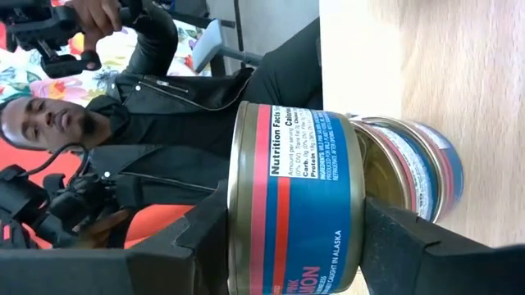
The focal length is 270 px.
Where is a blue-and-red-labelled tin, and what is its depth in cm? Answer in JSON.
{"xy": [296, 183], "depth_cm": 8.5}
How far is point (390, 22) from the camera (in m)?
0.20
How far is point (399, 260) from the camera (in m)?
0.07
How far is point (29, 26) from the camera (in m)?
0.35
